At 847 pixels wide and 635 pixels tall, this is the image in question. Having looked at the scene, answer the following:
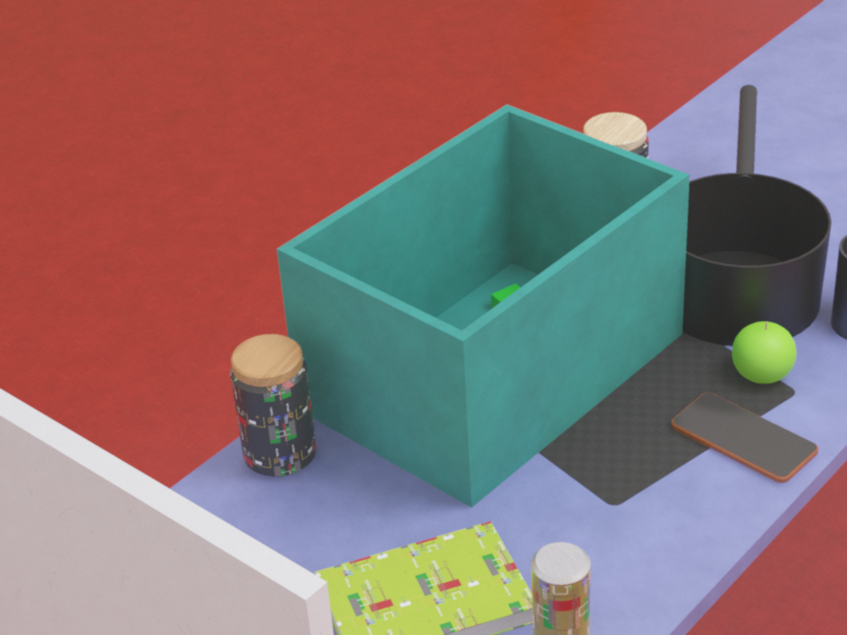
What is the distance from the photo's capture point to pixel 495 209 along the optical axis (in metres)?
2.06

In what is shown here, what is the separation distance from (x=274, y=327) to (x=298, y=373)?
1.75 meters

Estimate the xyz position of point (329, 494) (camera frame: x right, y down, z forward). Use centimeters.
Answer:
(-9.9, 18.8, 181.1)

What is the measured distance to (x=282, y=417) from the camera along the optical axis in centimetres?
178.3

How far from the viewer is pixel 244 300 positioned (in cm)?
360.4

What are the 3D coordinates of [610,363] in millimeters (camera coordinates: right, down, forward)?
(208, 51, 1894)

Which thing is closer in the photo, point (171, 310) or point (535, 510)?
point (535, 510)

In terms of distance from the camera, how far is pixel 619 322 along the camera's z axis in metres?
1.87

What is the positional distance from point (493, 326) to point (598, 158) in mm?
343

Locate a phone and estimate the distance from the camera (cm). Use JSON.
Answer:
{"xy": [745, 437], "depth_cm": 183.4}

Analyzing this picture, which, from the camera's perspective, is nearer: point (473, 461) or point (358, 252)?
point (473, 461)

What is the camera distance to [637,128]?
219.1 cm

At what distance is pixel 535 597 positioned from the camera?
153.8 cm

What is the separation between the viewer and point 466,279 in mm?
2065

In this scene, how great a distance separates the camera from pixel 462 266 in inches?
80.67

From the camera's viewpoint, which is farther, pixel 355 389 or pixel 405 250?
pixel 405 250

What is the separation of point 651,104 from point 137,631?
308.0 cm

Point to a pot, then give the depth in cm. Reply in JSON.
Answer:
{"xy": [752, 236], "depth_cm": 210.6}

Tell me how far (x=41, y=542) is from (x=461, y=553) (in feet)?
1.65
